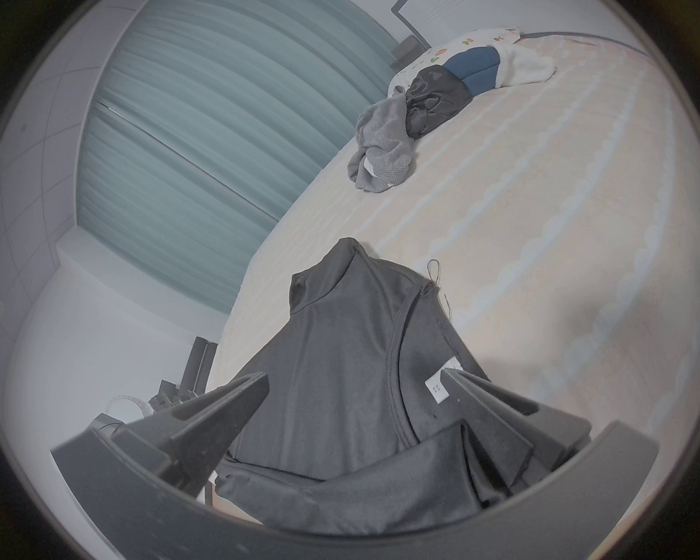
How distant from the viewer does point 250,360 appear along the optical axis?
1.392ft

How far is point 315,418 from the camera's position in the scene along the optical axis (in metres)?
0.189

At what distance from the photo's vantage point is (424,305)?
0.166 metres

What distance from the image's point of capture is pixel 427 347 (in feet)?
0.481

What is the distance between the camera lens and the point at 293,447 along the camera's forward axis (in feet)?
0.610

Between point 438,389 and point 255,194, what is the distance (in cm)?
166.3

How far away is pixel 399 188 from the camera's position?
30.1 centimetres

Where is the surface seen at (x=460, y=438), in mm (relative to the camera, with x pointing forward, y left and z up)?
(91, -73, -105)

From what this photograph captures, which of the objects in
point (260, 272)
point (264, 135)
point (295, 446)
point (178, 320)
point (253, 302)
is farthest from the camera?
point (178, 320)

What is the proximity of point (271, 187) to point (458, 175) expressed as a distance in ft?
4.850

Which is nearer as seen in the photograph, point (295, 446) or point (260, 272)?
point (295, 446)

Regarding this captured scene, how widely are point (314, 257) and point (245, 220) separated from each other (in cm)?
141.7

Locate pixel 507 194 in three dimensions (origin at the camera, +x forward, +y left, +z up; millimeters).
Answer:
(147, -160, 86)

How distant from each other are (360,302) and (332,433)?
0.494 feet

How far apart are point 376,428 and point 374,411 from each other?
0.016 metres

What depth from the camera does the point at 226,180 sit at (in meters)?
1.216

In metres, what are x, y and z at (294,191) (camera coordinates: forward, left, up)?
(1.389, 0.444, 0.699)

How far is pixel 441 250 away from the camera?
7.23 inches

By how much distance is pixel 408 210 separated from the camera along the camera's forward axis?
25.3 cm

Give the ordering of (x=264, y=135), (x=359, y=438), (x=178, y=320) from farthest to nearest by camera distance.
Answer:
(x=178, y=320)
(x=264, y=135)
(x=359, y=438)

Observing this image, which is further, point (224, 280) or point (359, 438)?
point (224, 280)

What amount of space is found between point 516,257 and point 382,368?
0.151m
